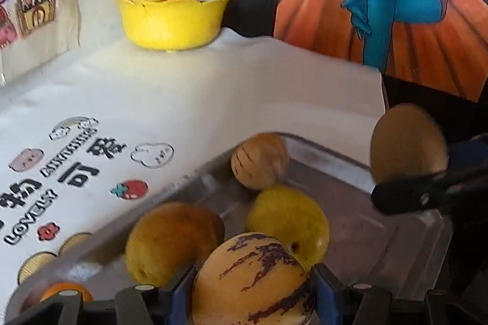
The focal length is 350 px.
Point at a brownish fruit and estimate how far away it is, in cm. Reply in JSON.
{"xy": [407, 147], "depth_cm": 18.5}
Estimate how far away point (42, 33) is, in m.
0.392
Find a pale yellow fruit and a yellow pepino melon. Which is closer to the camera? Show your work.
Pale yellow fruit: at (282, 213), depth ≈ 20.6 cm
Yellow pepino melon: at (253, 301), depth ≈ 12.2 cm
Comparison: 12.2 < 20.6
Closer: yellow pepino melon
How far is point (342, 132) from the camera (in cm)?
38.5
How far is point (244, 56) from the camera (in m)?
0.553
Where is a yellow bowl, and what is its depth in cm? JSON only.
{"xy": [178, 24], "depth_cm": 48.9}
